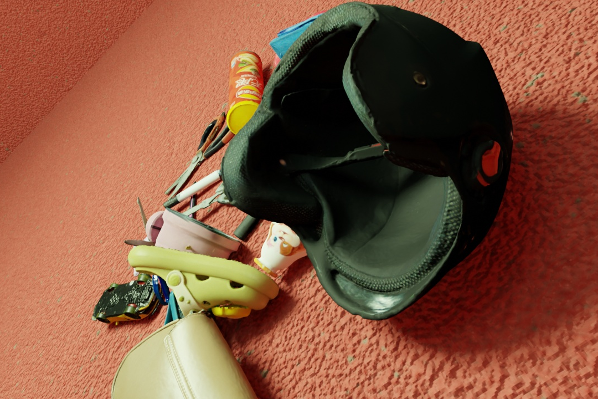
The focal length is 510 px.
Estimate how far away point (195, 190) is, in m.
0.911
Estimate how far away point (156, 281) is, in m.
0.778
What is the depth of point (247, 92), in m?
0.929
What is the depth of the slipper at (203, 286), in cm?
62.0
